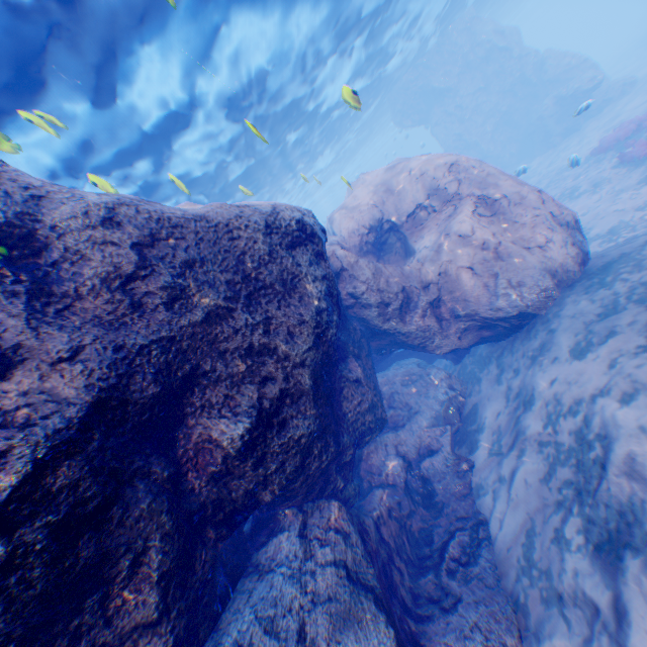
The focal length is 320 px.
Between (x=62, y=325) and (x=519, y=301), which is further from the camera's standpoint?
(x=519, y=301)

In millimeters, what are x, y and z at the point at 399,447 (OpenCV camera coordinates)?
(1811, 2938, 7676)

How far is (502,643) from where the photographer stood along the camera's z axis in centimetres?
408

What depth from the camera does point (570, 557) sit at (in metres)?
3.94

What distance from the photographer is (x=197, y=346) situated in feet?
12.9

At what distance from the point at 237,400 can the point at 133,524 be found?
4.95ft

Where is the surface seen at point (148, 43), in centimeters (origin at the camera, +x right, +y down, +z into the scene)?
(-455, -724, 838)

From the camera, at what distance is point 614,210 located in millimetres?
11461

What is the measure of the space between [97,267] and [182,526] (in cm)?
288

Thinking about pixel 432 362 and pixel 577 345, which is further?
pixel 432 362

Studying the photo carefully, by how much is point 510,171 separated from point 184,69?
28990 mm

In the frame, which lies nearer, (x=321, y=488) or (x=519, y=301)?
(x=321, y=488)

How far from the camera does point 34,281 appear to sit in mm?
3338

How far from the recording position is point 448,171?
29.5 feet

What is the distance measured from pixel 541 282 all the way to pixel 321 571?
692 centimetres

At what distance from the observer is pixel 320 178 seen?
131ft

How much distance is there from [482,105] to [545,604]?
113 feet

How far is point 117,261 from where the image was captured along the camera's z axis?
143 inches

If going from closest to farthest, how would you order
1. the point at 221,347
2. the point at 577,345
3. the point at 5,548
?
the point at 5,548 < the point at 221,347 < the point at 577,345

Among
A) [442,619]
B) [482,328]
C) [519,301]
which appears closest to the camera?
[442,619]

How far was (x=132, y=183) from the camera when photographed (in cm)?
1273

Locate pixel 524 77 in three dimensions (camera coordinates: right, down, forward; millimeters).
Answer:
(16235, -19915, 26172)

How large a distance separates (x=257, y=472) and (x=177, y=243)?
305cm
